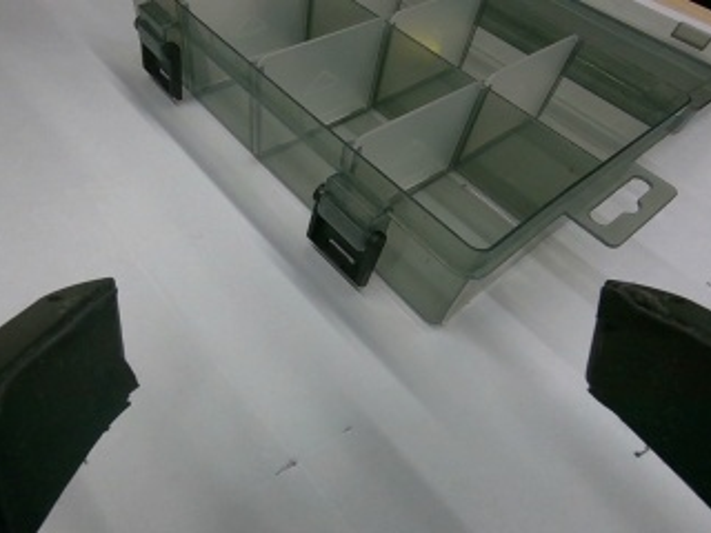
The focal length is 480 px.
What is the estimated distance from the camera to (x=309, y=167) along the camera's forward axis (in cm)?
15.8

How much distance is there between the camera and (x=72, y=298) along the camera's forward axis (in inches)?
2.66

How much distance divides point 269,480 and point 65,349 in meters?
0.076

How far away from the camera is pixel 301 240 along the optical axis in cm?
16.9

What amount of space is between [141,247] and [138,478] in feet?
0.241

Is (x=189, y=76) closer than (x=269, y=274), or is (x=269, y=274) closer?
(x=269, y=274)

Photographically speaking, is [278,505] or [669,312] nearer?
[669,312]

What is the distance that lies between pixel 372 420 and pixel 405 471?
1.6 cm

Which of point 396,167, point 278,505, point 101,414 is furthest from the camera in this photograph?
point 396,167

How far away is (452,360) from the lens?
0.151 metres

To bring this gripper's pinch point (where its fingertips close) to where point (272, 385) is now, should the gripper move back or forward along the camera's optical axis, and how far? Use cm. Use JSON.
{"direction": "forward", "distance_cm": 2.4}

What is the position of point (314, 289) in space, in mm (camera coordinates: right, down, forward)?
(-14, 8, 158)

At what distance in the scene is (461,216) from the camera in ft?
0.615

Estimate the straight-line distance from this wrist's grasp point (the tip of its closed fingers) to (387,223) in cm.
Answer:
3.4

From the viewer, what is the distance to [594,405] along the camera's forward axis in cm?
15.1

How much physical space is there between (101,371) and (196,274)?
83 mm

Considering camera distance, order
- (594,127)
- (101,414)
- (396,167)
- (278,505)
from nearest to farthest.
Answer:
(101,414) → (278,505) → (396,167) → (594,127)

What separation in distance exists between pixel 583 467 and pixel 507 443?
0.070 ft

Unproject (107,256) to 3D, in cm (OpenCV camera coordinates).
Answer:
(-8.1, -0.3, 15.1)

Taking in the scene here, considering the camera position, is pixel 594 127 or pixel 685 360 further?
pixel 594 127

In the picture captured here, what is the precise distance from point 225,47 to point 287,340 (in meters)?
0.101

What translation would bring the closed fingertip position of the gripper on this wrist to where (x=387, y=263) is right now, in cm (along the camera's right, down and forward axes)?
(1.1, -0.7, 4.0)

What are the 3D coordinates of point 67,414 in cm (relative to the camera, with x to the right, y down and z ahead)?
(-4.0, 2.1, 6.4)

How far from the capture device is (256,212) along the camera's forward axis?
173mm

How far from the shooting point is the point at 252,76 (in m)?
0.156

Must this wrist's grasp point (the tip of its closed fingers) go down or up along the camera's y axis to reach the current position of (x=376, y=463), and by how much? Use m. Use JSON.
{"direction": "down", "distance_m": 0.046}

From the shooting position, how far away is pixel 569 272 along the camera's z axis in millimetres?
182
